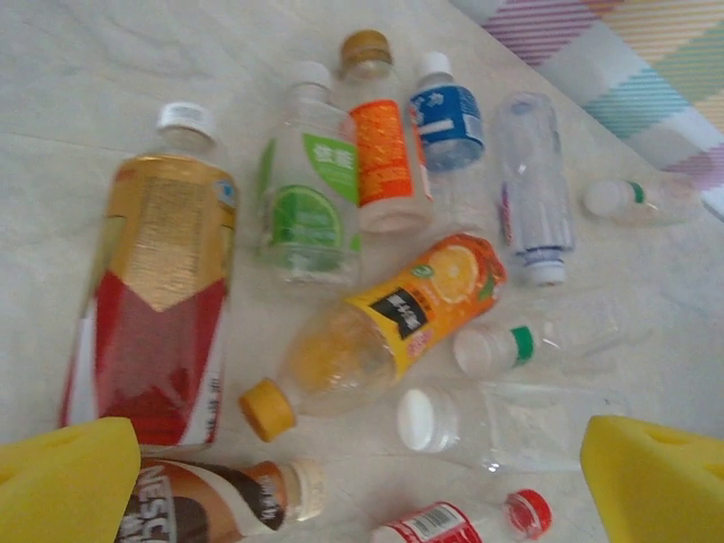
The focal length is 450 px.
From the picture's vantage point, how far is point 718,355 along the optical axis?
1.900 feet

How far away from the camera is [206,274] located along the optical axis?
21.4cm

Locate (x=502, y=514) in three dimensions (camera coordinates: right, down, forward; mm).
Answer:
(107, 176, 320)

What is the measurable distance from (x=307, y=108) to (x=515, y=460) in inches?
9.89

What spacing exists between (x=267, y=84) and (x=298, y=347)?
0.199 m

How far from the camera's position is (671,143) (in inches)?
22.92

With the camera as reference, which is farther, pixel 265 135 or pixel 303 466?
pixel 265 135

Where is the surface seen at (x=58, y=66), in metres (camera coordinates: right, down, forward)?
(-0.176, -0.123, 0.261)

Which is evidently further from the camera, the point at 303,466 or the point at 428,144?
the point at 428,144

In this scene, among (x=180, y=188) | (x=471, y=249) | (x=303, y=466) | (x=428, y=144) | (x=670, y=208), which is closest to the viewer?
(x=180, y=188)

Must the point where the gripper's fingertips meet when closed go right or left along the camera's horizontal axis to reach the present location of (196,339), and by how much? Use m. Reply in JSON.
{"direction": "left", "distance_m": 0.074}

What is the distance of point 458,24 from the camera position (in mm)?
462

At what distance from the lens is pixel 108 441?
0.083 meters

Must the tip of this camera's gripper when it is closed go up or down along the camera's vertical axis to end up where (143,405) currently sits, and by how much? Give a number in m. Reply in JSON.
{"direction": "down", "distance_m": 0.021}

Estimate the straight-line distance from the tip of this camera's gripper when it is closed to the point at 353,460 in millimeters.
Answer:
223

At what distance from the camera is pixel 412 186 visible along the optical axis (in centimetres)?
29.3

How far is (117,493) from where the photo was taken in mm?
86

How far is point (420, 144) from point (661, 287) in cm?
41.9

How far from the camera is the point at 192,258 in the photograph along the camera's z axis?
0.695ft

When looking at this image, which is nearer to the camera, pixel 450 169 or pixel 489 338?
pixel 489 338

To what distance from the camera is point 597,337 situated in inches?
14.96

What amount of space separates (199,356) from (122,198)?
0.281 feet

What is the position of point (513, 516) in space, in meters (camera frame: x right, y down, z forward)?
(0.113, 0.174, 0.315)

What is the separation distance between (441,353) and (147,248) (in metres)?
0.234

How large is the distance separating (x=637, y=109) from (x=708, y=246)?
0.817 ft

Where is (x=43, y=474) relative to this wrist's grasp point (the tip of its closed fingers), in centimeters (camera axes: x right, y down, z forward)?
(-4.8, -0.4, -2.6)

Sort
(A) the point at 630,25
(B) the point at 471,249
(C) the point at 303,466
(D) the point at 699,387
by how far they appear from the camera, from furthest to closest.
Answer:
(D) the point at 699,387
(A) the point at 630,25
(B) the point at 471,249
(C) the point at 303,466
